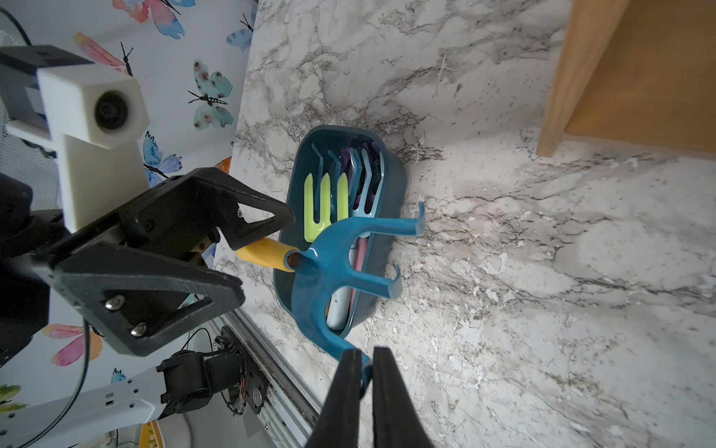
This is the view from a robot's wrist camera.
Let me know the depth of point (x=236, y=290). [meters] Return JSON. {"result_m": 0.119}
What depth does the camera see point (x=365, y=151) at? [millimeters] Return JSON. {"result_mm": 305}
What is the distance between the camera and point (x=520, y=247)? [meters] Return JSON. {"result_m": 0.238}
